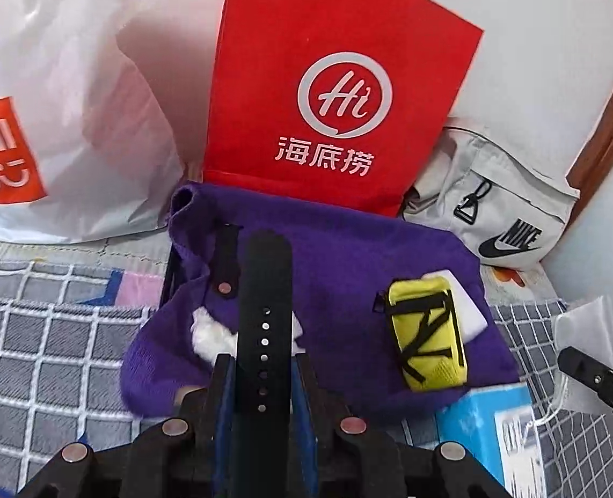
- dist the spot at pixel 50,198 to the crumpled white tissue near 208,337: 6.4 in
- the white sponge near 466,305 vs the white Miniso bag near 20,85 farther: the white sponge
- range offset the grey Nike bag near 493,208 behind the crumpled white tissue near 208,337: 6.4 in
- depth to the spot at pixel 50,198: 7.5 in
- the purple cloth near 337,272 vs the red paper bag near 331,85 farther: the purple cloth
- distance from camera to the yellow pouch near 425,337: 11.1 in
